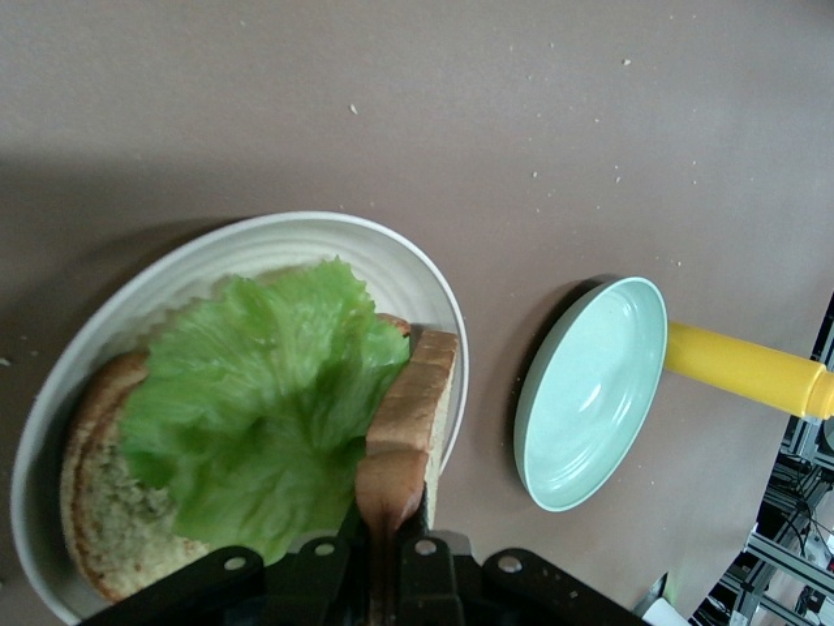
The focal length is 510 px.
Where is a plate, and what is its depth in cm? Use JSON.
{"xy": [589, 387], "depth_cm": 43.9}
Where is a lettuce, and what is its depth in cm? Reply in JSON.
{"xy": [250, 414], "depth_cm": 18.9}
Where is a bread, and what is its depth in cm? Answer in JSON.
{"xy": [123, 547], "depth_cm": 18.5}
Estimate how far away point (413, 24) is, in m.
0.228
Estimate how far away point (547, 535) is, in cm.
48.2
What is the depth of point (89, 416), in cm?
17.0
